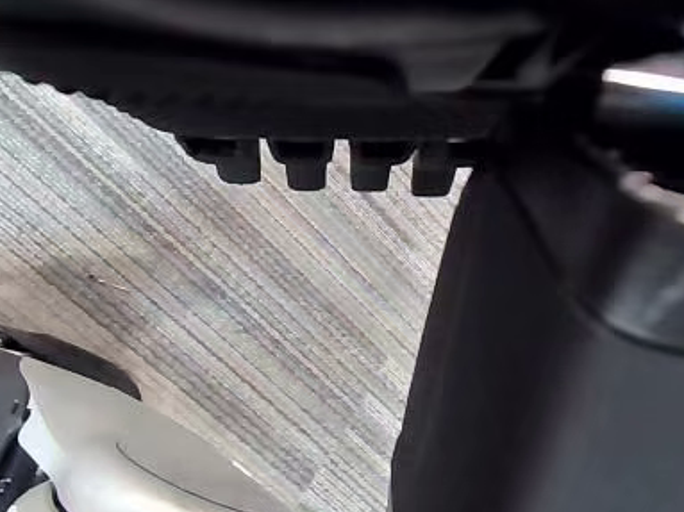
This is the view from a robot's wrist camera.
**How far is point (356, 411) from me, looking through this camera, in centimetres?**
54.1 centimetres

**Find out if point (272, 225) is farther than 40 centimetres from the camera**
yes

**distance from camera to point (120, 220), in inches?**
18.0 inches

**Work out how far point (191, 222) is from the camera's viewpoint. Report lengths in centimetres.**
48.0 centimetres

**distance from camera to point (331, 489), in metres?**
0.527 metres

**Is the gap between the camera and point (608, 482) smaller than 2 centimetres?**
no

